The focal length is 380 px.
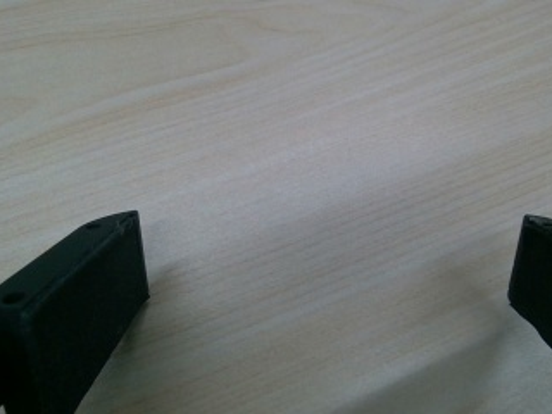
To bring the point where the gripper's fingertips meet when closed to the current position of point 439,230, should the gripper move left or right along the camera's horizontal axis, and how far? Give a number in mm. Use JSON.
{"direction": "right", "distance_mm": 33}

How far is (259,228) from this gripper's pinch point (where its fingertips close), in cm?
2.0

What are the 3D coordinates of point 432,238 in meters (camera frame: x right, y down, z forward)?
(0.046, 0.009, 0.107)

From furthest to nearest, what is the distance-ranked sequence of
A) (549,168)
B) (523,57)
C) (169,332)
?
1. (523,57)
2. (549,168)
3. (169,332)

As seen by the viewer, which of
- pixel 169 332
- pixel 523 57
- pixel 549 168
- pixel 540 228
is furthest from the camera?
pixel 523 57

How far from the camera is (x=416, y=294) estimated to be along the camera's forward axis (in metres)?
0.100

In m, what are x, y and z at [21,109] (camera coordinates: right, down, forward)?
(-0.086, -0.033, 0.130)

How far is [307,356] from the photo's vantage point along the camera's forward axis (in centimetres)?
9.3

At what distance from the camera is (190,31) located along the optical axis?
0.483 feet

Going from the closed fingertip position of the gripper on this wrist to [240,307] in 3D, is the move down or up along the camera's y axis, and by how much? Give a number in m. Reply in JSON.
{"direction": "down", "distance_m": 0.019}

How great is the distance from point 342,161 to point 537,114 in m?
0.074

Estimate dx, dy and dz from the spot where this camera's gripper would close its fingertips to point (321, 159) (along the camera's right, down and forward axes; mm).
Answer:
(0, -23, 7)

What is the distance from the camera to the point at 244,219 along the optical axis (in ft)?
0.362

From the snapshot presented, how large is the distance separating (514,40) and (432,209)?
9.1cm

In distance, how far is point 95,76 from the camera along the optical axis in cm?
13.6

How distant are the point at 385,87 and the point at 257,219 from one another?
6.9 cm

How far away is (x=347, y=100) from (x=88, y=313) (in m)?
0.103

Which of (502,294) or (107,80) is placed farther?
(107,80)

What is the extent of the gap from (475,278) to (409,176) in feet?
0.117

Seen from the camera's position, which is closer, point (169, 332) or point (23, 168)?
point (169, 332)

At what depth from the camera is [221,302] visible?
0.100 m

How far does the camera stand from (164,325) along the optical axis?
0.097m

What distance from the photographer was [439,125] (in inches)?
4.95

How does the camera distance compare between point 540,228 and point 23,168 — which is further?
point 23,168

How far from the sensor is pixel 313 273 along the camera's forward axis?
10.3 centimetres

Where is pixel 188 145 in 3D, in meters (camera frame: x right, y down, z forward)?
(-0.028, -0.020, 0.122)

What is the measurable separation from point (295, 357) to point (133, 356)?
0.040 m
